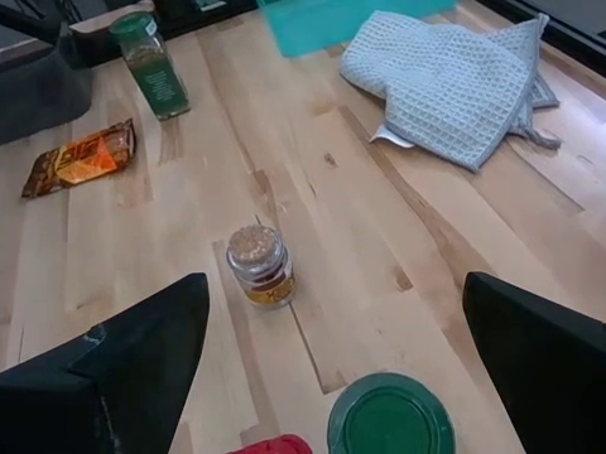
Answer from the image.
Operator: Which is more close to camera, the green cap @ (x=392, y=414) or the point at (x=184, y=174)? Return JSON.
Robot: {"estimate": "green cap @ (x=392, y=414)"}
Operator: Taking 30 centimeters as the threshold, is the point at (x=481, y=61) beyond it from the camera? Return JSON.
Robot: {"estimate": true}
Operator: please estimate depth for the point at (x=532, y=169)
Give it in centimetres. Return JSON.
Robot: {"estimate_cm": 33.9}
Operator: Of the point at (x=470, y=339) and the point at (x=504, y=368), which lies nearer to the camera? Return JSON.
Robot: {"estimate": "point at (x=504, y=368)"}
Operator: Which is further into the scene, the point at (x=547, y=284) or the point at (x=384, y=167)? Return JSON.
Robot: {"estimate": "point at (x=384, y=167)"}
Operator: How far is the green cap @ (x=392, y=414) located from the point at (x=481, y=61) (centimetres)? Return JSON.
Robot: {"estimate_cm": 36.9}
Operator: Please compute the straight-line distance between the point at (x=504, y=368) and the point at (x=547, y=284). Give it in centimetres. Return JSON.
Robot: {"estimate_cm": 22.5}
